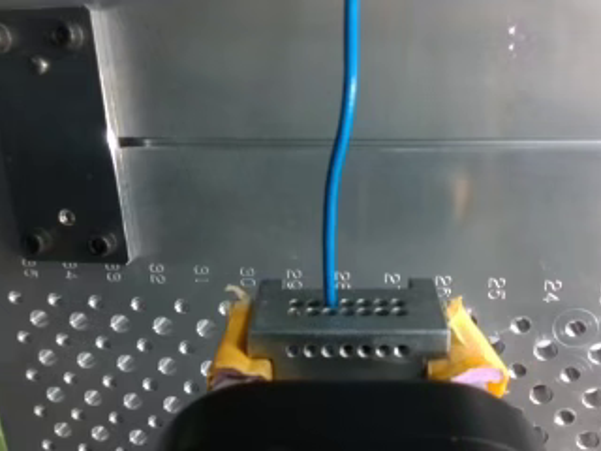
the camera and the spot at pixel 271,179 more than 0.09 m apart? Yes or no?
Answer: yes
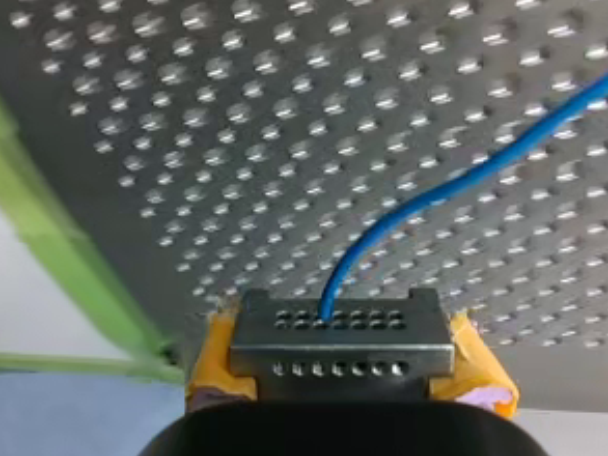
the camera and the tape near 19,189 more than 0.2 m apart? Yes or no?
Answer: yes
